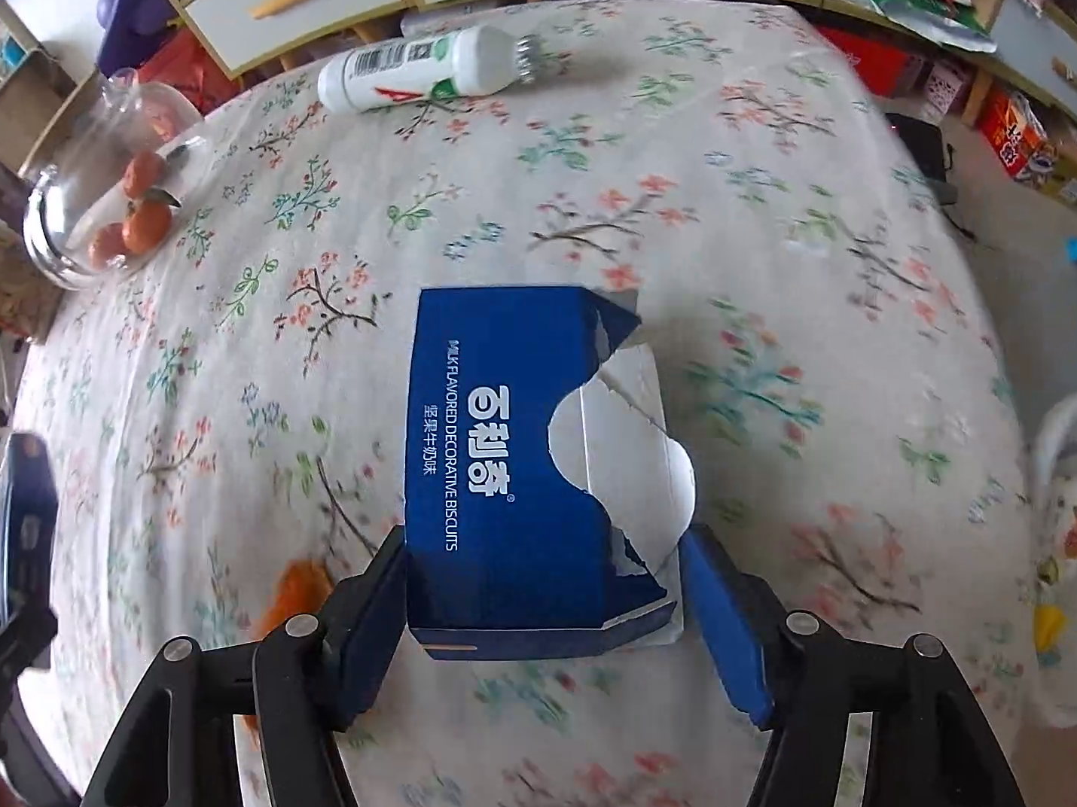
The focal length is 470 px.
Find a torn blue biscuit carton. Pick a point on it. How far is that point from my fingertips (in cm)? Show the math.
Where the fingertips would meet: pixel (556, 541), depth ~ 12.9 cm
Torn blue biscuit carton: pixel (547, 490), depth ~ 10.5 cm
Ahead = object depth - fingertip depth = 10.5 - 12.9 = -2.4 cm
Right of the fingertips ~ -0.2 cm
Down from the fingertips ~ -1.9 cm
Distance = sqrt(ahead**2 + right**2 + down**2) = sqrt((-2.4)**2 + (-0.2)**2 + (-1.9)**2) = 3.1 cm
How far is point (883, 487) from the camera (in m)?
0.121
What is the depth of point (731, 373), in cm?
13.9
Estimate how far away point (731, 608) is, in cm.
7.7
